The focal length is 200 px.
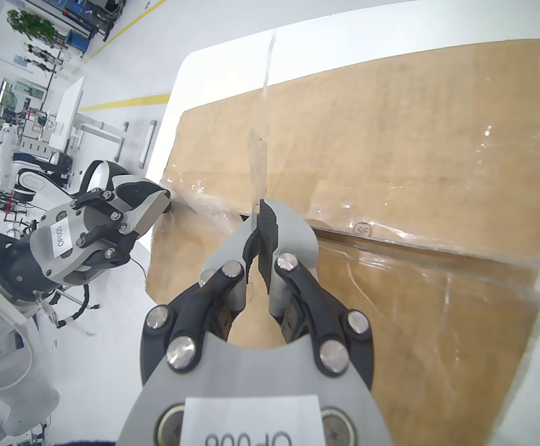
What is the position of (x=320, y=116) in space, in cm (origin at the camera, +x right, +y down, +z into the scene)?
(4.3, -7.2, 14.1)

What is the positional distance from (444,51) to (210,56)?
585 millimetres

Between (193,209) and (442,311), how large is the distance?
0.666ft

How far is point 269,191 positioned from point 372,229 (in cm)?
7.7

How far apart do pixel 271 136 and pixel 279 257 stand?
0.371ft

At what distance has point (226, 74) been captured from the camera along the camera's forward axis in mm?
468

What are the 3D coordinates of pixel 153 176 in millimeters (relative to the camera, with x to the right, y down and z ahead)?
(-326, -123, 611)

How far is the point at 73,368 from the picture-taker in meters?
2.229

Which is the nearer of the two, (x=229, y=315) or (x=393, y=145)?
(x=229, y=315)

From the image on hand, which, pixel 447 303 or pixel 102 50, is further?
pixel 102 50

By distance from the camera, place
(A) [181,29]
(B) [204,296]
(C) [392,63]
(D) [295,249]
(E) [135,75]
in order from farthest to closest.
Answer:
(E) [135,75]
(A) [181,29]
(C) [392,63]
(D) [295,249]
(B) [204,296]

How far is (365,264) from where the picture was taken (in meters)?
0.113

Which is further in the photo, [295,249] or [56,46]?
[56,46]

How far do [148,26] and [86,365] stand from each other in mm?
4085

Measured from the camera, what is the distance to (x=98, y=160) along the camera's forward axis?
1913 millimetres

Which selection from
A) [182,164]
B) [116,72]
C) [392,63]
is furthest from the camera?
[116,72]

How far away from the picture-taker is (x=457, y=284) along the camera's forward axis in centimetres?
8.7

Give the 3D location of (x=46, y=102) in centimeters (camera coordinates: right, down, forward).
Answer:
(-524.9, -283.7, 454.2)

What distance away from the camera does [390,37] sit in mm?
264

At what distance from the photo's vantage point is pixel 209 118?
21.7cm

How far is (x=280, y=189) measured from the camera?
0.151 meters

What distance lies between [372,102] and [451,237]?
0.090 metres

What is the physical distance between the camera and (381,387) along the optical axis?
0.325 feet
